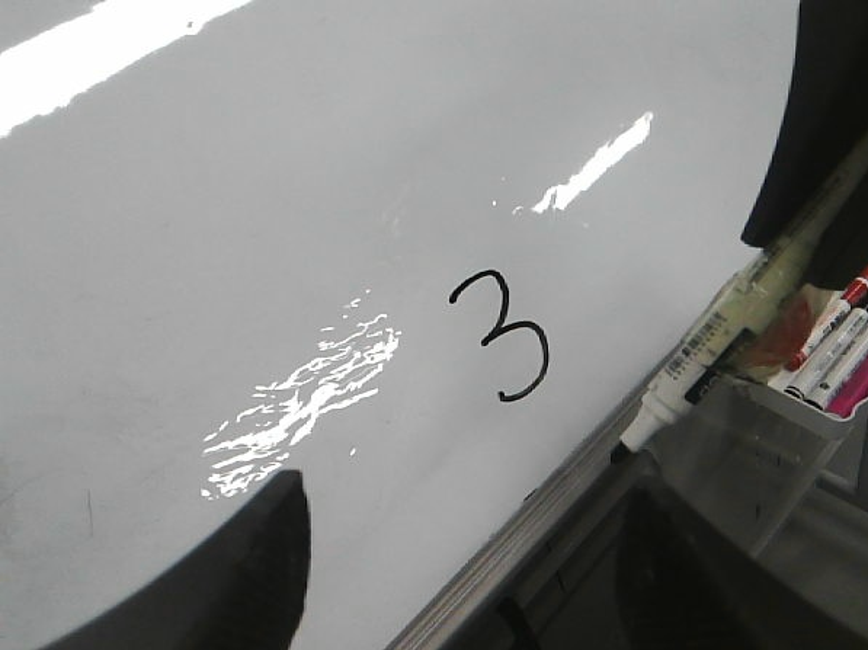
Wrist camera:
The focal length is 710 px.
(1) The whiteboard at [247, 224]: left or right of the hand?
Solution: left
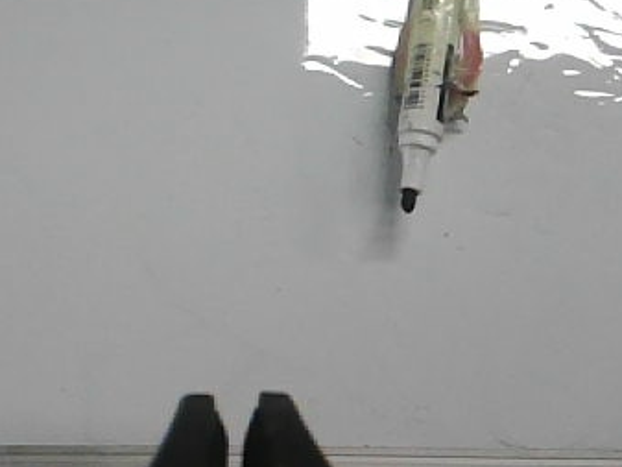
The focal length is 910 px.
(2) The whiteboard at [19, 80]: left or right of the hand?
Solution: left
